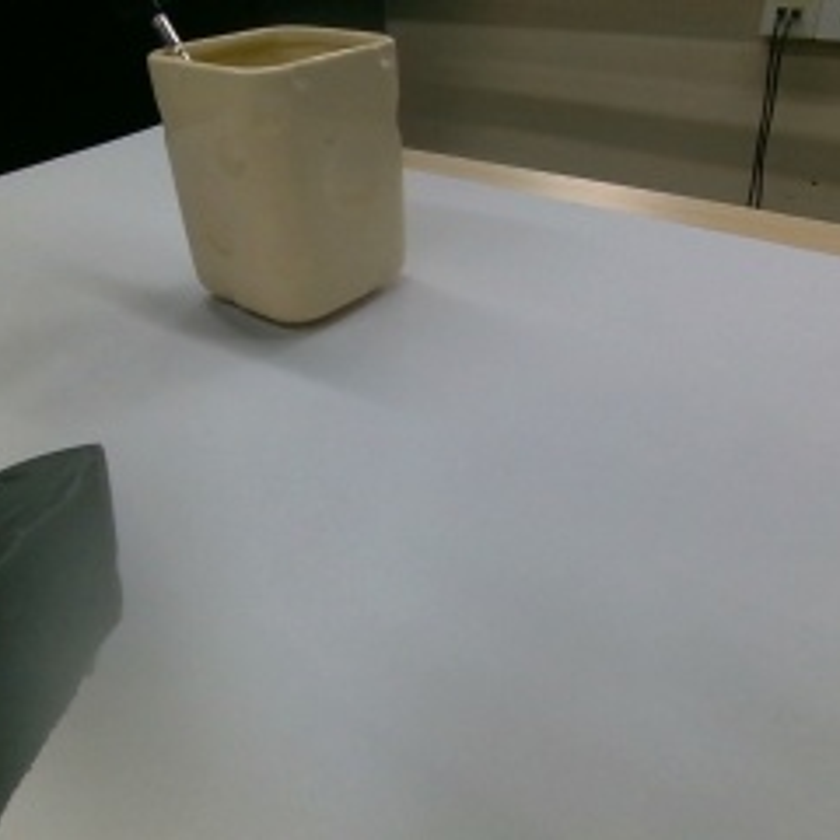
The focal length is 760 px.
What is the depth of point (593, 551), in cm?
21.8
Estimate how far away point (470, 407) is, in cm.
28.0
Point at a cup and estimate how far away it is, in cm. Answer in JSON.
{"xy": [274, 99], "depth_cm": 27.5}
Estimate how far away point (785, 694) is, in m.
0.18
